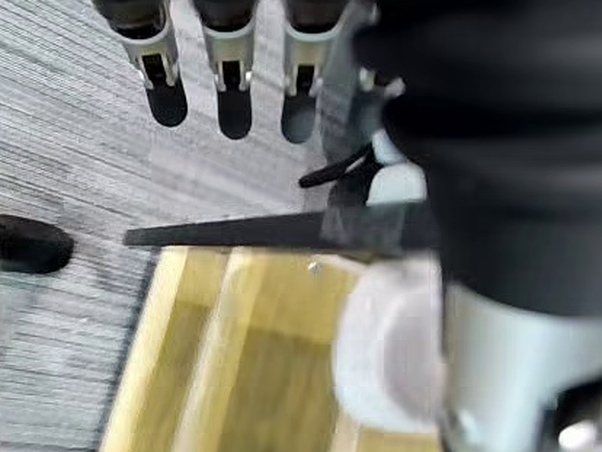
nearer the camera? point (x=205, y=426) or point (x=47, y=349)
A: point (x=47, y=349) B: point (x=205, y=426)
B
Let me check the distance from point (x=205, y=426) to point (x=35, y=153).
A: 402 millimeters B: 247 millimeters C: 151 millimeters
A
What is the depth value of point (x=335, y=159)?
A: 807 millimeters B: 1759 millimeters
A
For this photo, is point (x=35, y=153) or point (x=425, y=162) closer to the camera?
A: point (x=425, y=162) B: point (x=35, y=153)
A
